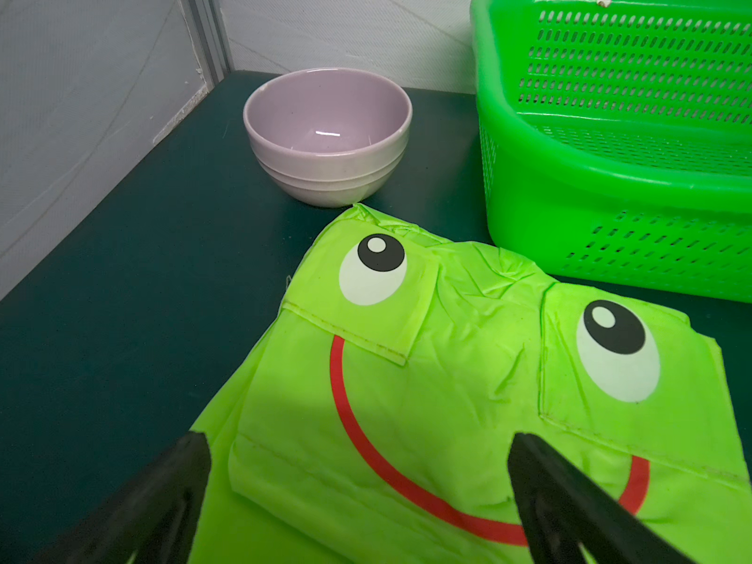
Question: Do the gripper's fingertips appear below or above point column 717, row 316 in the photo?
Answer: below

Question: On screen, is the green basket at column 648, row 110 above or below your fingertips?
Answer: above

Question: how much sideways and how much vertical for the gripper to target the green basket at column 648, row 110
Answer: 278 millimetres right and 84 millimetres up

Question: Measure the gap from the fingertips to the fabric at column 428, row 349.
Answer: 73 millimetres

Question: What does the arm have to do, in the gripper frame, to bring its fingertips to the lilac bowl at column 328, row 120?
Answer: 27 millimetres left, 77 millimetres up and 231 millimetres forward

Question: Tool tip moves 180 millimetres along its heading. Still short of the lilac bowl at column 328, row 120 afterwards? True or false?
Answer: true

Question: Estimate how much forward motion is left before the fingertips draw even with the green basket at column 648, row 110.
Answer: 276 millimetres

